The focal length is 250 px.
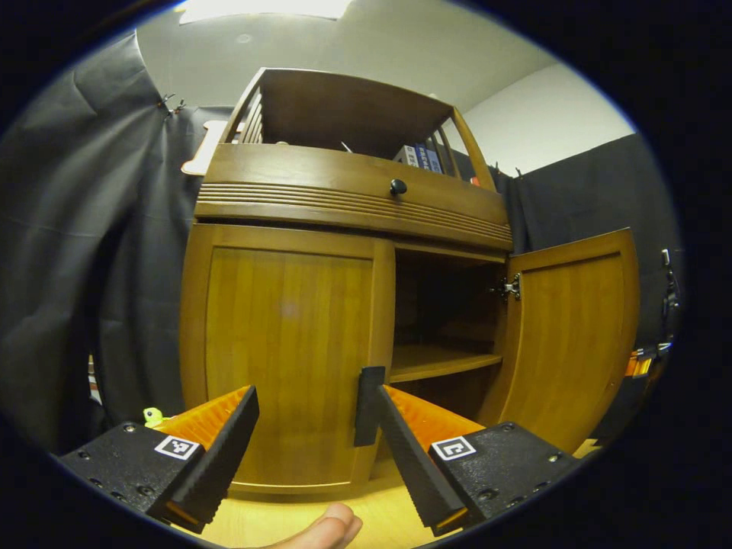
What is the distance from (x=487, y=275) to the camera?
0.470 metres

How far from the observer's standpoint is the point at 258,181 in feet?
0.892

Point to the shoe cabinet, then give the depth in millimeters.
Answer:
(350, 305), 300 millimeters

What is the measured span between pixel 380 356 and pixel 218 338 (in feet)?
0.668

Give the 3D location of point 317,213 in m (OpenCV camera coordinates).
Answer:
(-0.058, -0.088, 0.292)

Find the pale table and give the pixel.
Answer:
[288, 521]

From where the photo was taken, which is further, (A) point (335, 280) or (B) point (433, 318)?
(B) point (433, 318)

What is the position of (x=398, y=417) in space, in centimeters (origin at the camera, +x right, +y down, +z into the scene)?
(2.1, 8.2, 10.5)

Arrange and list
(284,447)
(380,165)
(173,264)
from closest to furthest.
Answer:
1. (284,447)
2. (380,165)
3. (173,264)

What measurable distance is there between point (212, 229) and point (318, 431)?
329 mm

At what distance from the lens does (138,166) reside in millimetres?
400

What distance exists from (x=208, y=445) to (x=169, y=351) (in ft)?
2.049

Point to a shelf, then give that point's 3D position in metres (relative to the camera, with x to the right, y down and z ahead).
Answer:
[442, 361], at (0.142, 0.170, 0.394)

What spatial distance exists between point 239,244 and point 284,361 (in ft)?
0.549

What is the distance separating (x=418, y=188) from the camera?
1.194ft

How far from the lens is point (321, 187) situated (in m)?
0.302

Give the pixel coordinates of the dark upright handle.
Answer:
(370, 406)

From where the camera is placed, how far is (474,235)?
1.263 feet

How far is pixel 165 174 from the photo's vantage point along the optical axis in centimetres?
50.8

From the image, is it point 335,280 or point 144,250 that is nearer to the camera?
point 335,280

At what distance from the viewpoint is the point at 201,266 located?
0.235 metres
